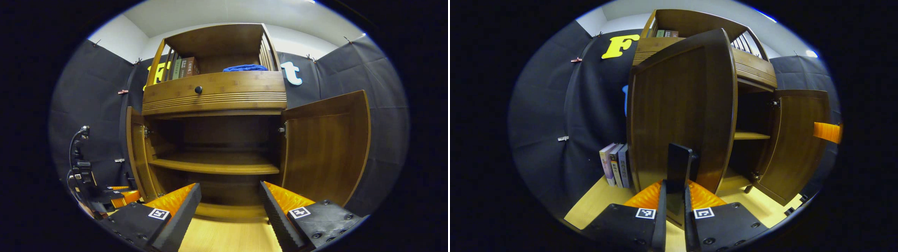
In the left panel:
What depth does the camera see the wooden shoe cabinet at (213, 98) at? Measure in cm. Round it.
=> About 38cm.
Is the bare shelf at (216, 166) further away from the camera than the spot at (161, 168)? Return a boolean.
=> False
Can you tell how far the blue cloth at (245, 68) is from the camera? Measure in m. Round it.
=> About 0.45m.
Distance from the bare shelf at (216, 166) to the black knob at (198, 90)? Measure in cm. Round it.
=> About 32cm.
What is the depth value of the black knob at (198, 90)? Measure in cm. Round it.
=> About 37cm.
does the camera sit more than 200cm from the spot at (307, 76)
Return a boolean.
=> False
